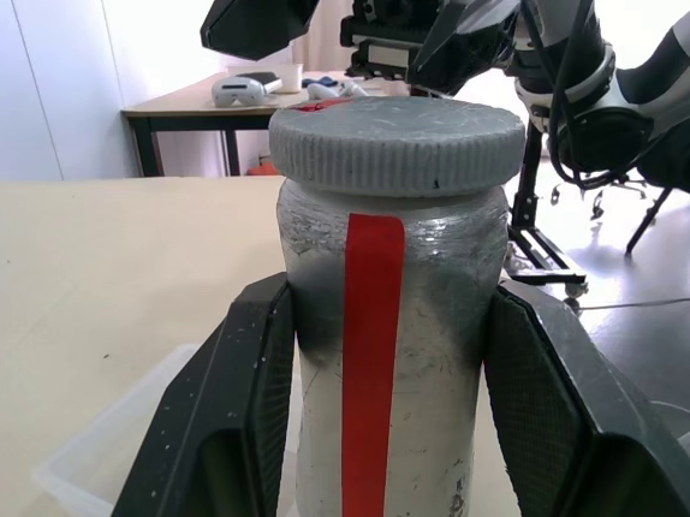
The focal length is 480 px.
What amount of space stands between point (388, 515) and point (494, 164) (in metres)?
0.071

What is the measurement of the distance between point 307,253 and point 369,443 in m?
0.038

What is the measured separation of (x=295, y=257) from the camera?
0.085m

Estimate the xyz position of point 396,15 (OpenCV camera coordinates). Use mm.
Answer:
(21, -101, 195)

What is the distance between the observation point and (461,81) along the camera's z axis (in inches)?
6.77

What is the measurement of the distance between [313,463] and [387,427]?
2.3cm

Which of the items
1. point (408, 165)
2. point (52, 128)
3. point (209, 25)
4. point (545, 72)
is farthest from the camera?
point (52, 128)

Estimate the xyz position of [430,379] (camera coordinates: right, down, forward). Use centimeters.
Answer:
(1.5, 2.2, 8.5)

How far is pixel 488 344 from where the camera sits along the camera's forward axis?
0.093 metres

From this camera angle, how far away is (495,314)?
88mm

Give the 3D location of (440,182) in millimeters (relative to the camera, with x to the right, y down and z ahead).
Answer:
(14, -11, 71)

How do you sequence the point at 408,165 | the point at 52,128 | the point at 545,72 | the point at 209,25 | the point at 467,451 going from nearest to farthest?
the point at 408,165, the point at 467,451, the point at 209,25, the point at 545,72, the point at 52,128

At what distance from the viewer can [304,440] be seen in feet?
0.339

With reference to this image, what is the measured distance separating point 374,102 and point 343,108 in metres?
0.010

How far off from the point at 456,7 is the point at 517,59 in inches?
7.07

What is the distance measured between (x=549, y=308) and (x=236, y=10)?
14.7 cm

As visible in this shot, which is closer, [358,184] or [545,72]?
[358,184]

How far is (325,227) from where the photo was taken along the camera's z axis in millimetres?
77

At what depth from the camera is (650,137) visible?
1.165 ft

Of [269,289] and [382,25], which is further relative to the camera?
[382,25]

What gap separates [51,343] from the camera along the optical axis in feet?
1.208

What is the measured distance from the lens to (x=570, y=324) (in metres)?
0.074

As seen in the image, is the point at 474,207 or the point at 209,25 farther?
the point at 209,25
